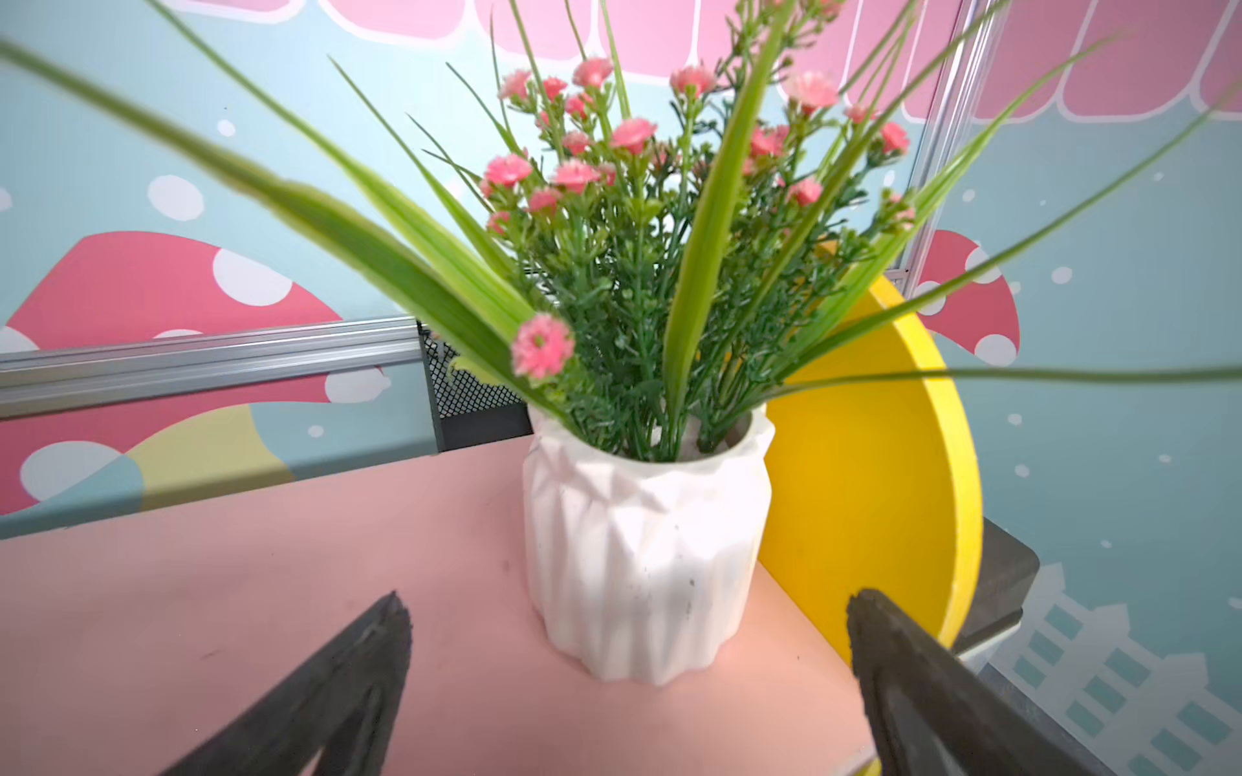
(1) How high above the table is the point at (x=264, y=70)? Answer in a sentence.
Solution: Its height is 7.4 inches.
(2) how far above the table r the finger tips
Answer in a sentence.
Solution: The tips are 2.7 inches up.
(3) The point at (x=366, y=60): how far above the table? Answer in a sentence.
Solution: Its height is 7.9 inches.
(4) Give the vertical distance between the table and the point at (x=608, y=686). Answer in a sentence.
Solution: It's 0.0 inches up.
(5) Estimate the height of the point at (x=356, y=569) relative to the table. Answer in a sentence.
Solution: Its height is 0.0 inches.
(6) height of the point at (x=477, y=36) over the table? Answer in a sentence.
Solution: Its height is 8.9 inches.
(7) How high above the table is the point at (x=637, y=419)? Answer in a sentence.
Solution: It's 3.6 inches up.
